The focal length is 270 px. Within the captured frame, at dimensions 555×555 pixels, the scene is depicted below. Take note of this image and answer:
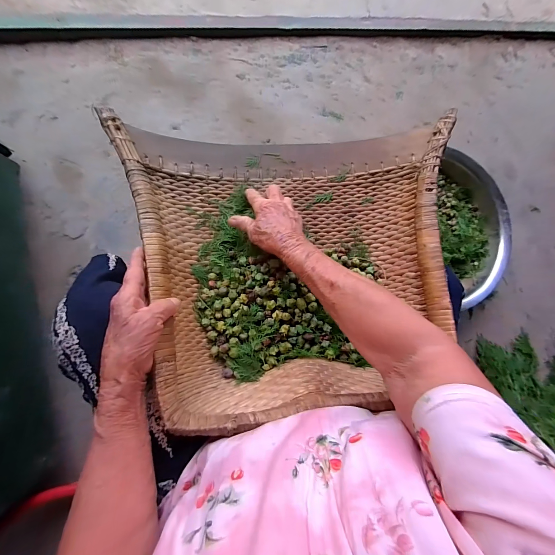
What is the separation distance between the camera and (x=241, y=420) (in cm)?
31.7

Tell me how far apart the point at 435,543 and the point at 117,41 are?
1.137m

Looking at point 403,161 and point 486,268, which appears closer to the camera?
point 403,161

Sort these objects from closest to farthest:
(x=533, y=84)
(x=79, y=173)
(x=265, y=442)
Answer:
1. (x=265, y=442)
2. (x=79, y=173)
3. (x=533, y=84)

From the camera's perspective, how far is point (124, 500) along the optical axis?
25.6 centimetres

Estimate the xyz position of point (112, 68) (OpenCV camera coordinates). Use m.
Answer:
(-0.457, -0.580, 0.748)

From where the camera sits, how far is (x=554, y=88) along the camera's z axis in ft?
3.193

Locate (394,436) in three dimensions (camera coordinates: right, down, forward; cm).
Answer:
(11.5, 15.6, 26.5)

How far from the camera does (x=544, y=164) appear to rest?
0.949 m

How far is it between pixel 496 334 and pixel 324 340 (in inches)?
30.70

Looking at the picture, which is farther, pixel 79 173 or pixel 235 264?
pixel 79 173

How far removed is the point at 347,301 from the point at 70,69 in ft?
3.210

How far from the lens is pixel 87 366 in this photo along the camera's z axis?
30.2 cm

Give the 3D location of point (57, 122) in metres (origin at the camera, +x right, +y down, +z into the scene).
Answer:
(-0.600, -0.424, 0.736)

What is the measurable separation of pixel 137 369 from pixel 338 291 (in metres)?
0.235

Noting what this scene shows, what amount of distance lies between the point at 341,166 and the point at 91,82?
0.755 m

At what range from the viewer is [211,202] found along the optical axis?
1.460 ft

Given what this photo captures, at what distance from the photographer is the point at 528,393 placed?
81.9cm

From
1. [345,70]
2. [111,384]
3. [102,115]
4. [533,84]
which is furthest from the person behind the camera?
[533,84]

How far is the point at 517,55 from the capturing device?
0.950 m

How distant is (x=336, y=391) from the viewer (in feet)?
1.212

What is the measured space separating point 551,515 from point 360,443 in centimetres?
13.5

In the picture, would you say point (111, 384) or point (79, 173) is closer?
point (111, 384)
